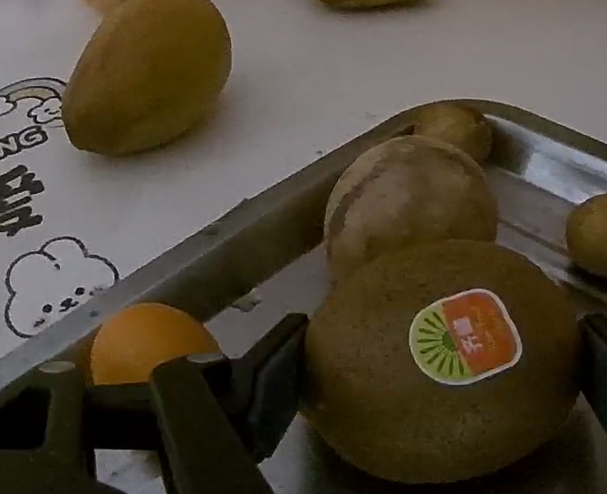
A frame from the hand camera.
Along the viewing direction, how far away is point (220, 130)? Roughly is fine. Tell me briefly.
About 0.26 m from the camera.

For this photo, is point (361, 39) or point (532, 467) closer to the camera? Tell me briefly.
Point (532, 467) sits closer.

How much distance separates the camera from point (485, 88)? Roughly is fine. Tell me briefly.
It's about 0.27 m away.

